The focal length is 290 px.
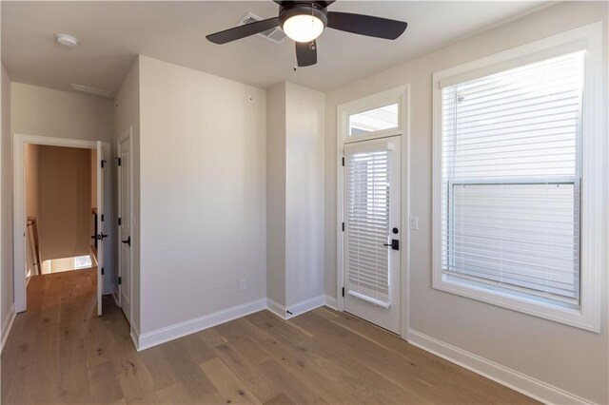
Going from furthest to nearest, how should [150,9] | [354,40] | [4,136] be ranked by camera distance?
1. [4,136]
2. [354,40]
3. [150,9]

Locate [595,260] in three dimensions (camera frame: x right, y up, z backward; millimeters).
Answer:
(1851, -366, -1844)

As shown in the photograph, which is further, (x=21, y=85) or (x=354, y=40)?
(x=21, y=85)

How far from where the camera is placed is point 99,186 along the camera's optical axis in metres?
3.32

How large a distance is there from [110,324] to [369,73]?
3.95 meters

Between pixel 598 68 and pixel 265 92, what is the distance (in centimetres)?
302

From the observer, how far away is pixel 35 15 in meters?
2.06

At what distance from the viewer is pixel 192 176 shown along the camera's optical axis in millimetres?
3049

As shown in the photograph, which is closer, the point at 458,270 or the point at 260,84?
the point at 458,270

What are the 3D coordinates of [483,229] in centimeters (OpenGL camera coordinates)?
(147, -22, -237)

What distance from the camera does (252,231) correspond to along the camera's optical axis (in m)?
3.58

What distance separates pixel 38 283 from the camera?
14.3 ft

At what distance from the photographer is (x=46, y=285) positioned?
4.29 metres

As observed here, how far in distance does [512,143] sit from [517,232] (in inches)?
26.8

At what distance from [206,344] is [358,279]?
5.71 ft

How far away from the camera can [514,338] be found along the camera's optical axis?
7.16ft

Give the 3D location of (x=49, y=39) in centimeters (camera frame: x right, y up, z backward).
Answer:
(-209, 134, -238)

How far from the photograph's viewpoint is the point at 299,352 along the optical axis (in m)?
2.67

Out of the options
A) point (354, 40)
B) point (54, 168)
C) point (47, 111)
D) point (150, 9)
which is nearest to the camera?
point (150, 9)

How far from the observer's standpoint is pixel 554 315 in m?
2.00

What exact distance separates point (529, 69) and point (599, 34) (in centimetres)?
37

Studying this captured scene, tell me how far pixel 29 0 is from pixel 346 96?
9.18ft

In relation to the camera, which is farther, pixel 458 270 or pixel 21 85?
pixel 21 85
